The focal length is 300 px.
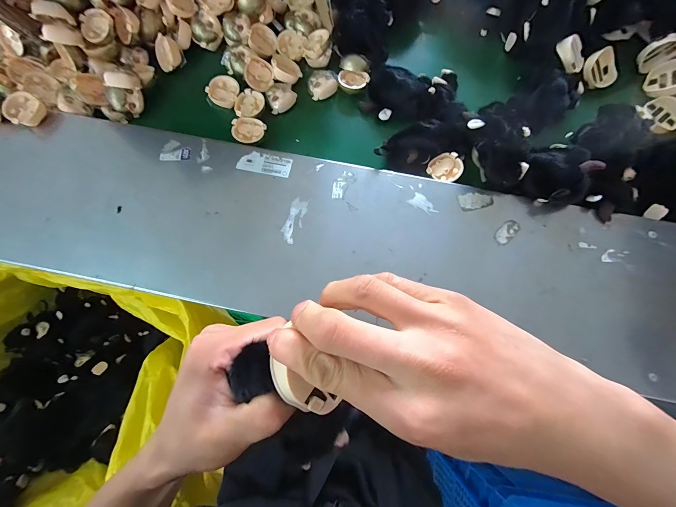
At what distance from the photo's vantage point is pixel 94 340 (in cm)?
68.0

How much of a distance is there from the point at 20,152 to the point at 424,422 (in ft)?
2.307

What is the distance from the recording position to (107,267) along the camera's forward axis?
422 millimetres

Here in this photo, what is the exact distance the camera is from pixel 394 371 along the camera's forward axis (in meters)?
0.129

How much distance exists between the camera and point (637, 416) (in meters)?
0.134

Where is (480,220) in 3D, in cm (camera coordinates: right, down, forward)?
(20.0, -4.7, 41.7)

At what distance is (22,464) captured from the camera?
557 mm

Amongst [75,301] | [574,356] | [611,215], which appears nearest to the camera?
[574,356]

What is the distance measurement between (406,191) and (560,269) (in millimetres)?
233

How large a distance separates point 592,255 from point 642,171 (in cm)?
14.6

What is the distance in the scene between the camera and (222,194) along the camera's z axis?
43.2cm

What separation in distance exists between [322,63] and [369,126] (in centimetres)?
13.4

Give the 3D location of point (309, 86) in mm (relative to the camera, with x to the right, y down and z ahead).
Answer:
(-47, -274, 487)

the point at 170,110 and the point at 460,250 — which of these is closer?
the point at 460,250

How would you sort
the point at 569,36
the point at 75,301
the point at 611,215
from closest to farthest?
the point at 611,215 < the point at 569,36 < the point at 75,301

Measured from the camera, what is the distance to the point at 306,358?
0.489 ft

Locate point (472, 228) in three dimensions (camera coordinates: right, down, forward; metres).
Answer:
(0.188, -0.036, 0.415)

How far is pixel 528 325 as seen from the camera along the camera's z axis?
381mm

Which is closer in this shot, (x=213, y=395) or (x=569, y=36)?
(x=213, y=395)

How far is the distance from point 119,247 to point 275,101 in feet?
1.050

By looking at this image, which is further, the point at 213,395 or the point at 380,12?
the point at 380,12

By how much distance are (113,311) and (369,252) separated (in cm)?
69.5

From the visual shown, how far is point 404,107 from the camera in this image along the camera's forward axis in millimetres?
467
